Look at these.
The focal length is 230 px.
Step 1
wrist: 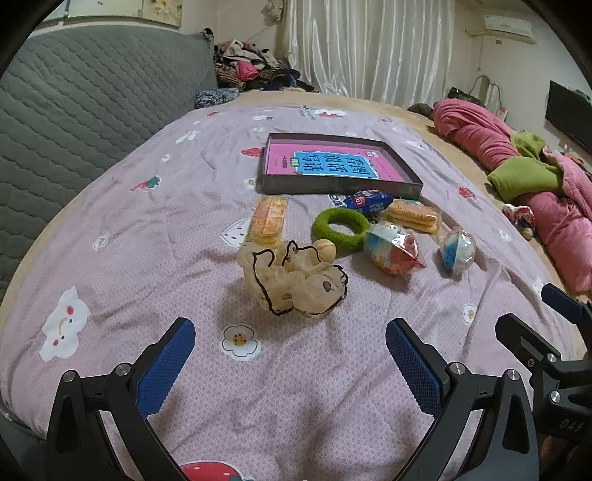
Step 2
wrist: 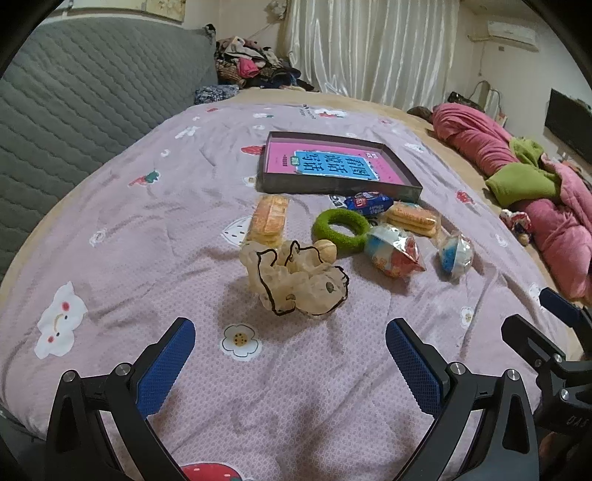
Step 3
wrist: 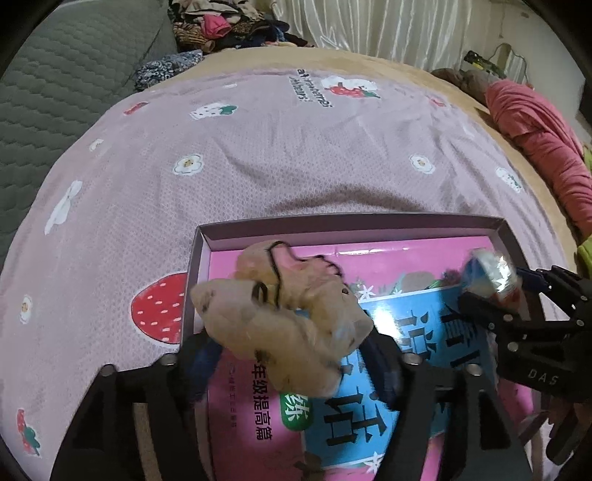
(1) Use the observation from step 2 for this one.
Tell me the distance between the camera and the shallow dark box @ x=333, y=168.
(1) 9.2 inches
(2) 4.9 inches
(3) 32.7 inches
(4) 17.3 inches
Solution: (4)
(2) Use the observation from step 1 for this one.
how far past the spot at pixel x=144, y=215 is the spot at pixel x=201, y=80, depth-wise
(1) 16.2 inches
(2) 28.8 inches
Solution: (2)
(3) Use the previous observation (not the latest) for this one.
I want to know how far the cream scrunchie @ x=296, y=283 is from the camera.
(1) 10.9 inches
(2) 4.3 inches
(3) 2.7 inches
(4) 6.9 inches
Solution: (4)
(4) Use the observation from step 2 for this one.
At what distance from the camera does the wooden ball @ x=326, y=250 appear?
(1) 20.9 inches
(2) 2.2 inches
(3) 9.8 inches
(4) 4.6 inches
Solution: (3)
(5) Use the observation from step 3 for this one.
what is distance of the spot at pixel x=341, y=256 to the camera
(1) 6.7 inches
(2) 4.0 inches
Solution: (1)
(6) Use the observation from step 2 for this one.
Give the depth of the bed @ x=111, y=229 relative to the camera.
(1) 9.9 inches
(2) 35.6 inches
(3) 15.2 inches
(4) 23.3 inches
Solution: (1)
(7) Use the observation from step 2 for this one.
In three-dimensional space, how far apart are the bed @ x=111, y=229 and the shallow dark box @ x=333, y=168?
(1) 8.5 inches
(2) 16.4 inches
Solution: (2)
